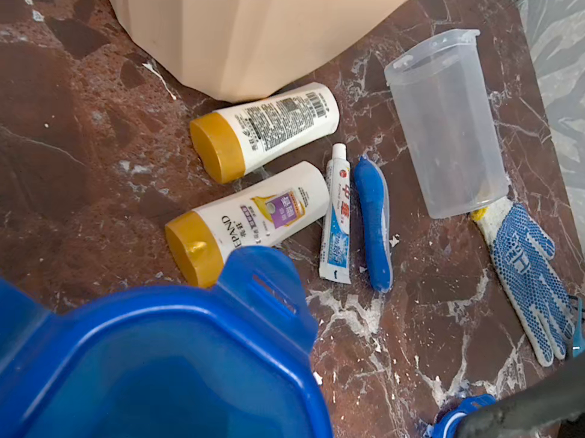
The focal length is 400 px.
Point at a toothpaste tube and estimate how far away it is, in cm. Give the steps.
Position in the image: (337, 241)
Edge pixels: (333, 145), (334, 281)
Size in the image = √((334 - 333)² + (281 - 145)²) = 136 px
Physical size ≈ 10.5 cm
Depth = focal length × physical size / size in the image = 400 × 10.5 / 136 = 30.9 cm
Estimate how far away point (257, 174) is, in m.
0.293
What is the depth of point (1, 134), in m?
0.207
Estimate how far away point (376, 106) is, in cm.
38.9
